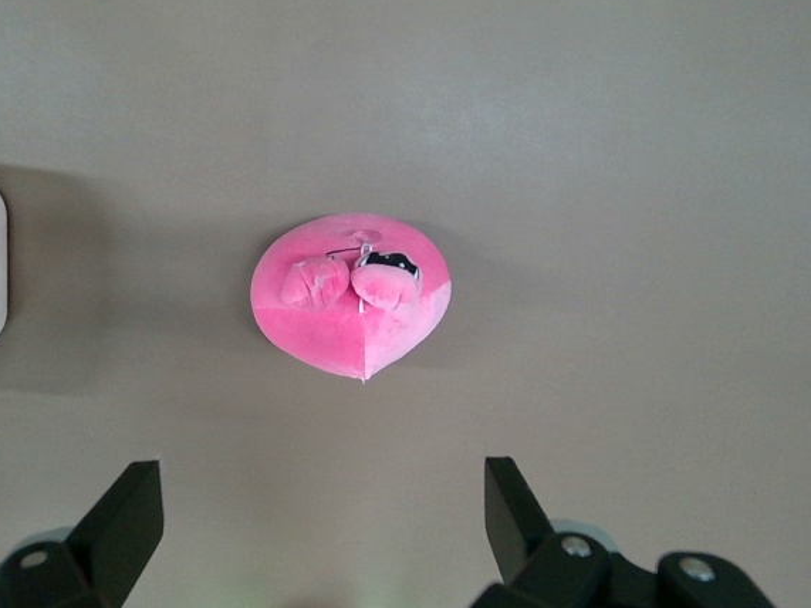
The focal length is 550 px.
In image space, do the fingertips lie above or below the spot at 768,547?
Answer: Above.
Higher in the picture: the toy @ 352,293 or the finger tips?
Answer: The toy @ 352,293.
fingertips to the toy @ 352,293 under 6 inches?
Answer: No.
